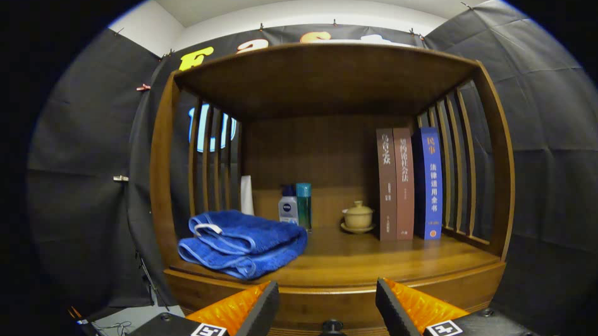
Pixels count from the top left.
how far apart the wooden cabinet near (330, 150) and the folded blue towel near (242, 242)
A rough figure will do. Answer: 395 millimetres
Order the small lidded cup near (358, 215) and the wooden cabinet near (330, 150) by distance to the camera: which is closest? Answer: The small lidded cup
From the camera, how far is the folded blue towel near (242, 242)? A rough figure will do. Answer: 277 millimetres
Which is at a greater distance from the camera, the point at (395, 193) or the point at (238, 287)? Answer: The point at (395, 193)
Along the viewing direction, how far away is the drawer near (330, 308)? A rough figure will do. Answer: 193 millimetres
